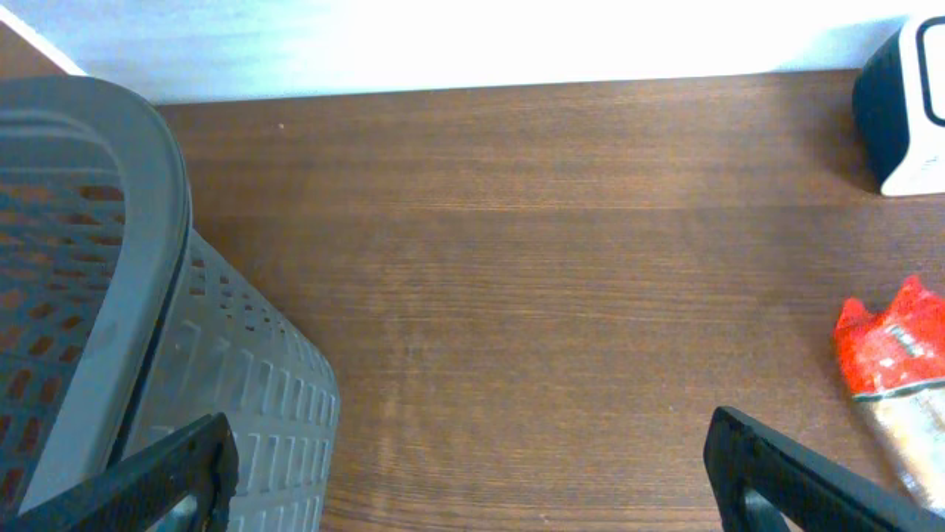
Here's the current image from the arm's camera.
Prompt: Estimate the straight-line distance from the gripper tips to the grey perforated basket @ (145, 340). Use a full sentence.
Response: From the fingertips, the distance to the grey perforated basket @ (145, 340) comes to 10.6 cm.

